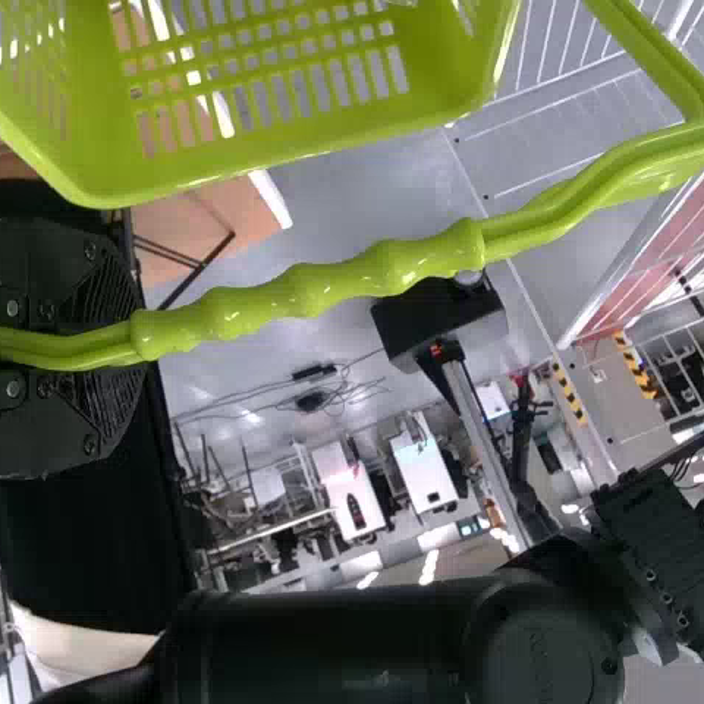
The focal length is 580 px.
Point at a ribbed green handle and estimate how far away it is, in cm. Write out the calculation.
Position in the image: (307, 289)
Endpoints: (130, 338), (482, 242)
Apparent span = sqrt((482 - 130)^2 + (338 - 242)^2) = 365 px
Real span: about 9.9 cm
Depth = focal length * real span / apparent span = 580 * 9.9 / 365 = 15.7 cm
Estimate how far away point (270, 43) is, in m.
0.32
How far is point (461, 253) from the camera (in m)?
0.16
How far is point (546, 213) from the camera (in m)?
0.16
